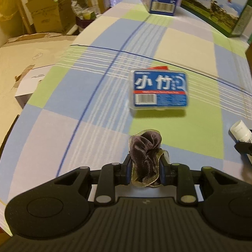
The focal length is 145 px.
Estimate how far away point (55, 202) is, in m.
0.050
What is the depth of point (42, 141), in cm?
16.9
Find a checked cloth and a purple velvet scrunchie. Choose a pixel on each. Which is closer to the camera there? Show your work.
Checked cloth: pixel (72, 135), depth ≈ 18.2 cm
Purple velvet scrunchie: pixel (146, 151), depth ≈ 14.4 cm
Depths: 14.4 < 18.2
Closer to the camera: purple velvet scrunchie
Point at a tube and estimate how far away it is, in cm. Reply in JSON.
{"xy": [241, 129], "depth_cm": 20.1}
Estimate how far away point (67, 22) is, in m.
0.750
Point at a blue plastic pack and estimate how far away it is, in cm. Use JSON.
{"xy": [159, 88], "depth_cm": 18.8}
